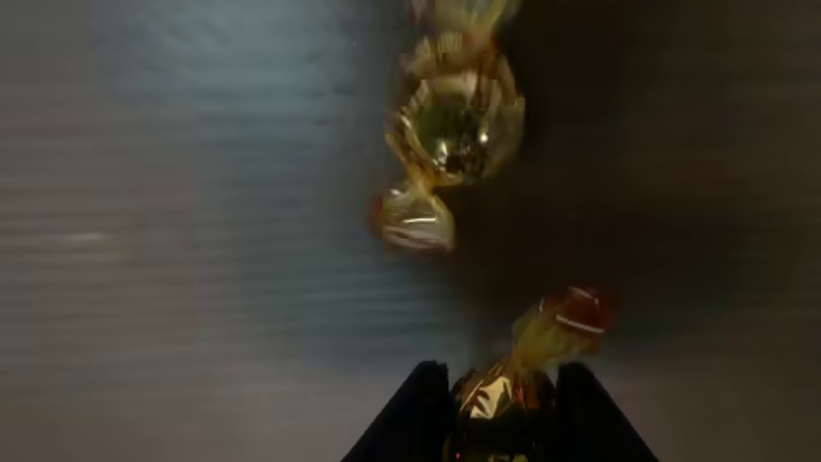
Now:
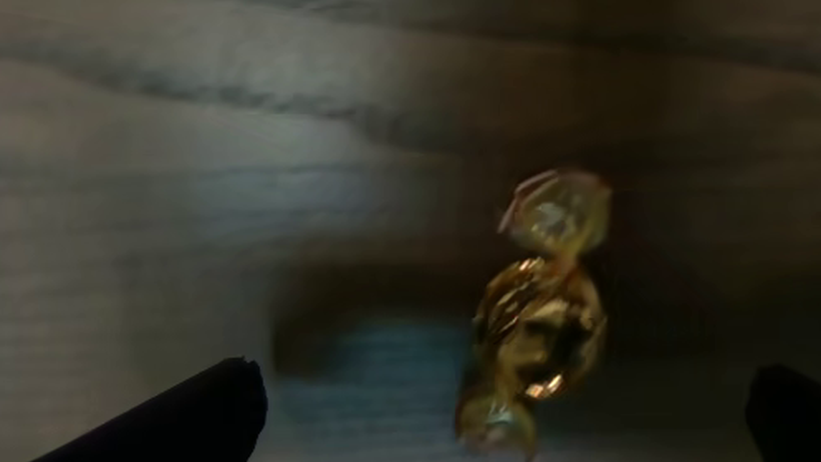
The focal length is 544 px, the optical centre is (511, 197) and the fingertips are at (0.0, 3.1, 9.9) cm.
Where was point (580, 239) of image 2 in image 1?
[496, 8]
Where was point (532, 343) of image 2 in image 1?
[444, 123]
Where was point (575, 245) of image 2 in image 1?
[490, 17]
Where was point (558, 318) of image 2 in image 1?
[469, 90]
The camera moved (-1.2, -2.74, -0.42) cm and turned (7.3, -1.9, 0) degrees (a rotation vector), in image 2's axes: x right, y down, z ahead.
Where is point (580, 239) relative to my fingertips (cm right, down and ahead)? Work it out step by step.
Same point in image 1: (496, 8)
Lens distortion: small
Corrected for the turn = (496, 8) rotated by (-7.3, 1.9, 0) degrees = (514, 83)
Disparity in y = 83 - 239 = -156 px
Pixels from centre = 83 - 197 = -114 px
Depth = (focal length * move down - pixels from centre * move ahead) / disparity = (544 * (-2.74) - (-114) * (-0.42)) / (-156) = (-1490.56 - 47.88) / (-156) = -1538.44 / (-156) = 9.9 cm
Right of the camera = (x - centre x) * depth / focal length = (580 - 511) * 9.9 / 544 = 1.3 cm
Down from the camera = (y - centre y) * depth / focal length = (239 - 197) * 9.9 / 544 = 0.8 cm
Offset = (right, down, depth) - fingertips = (1.3, 0.8, 9.9) - (0.0, 3.1, 9.9) = (1.3, -2.3, 0.0) cm
Between the fingers? no
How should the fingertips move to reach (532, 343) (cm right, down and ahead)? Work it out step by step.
Same point in image 1: (444, 123)
Lens distortion: small
Corrected for the turn = (444, 123) rotated by (-7.3, 1.9, 0) degrees = (463, 193)
Disparity in y = 193 - 343 = -150 px
Pixels from centre = 193 - 197 = -4 px
Depth = (focal length * move down - pixels from centre * move ahead) / disparity = (544 * (-2.74) - (-4) * (-0.42)) / (-150) = (-1490.56 - 1.68) / (-150) = -1492.24 / (-150) = 9.9 cm
Right of the camera = (x - centre x) * depth / focal length = (532 - 511) * 9.9 / 544 = 0.4 cm
Down from the camera = (y - centre y) * depth / focal length = (343 - 197) * 9.9 / 544 = 2.7 cm
Offset = (right, down, depth) - fingertips = (0.4, 2.7, 9.9) - (0.0, 3.1, 9.9) = (0.4, -0.4, 0.0) cm
Between the fingers? yes
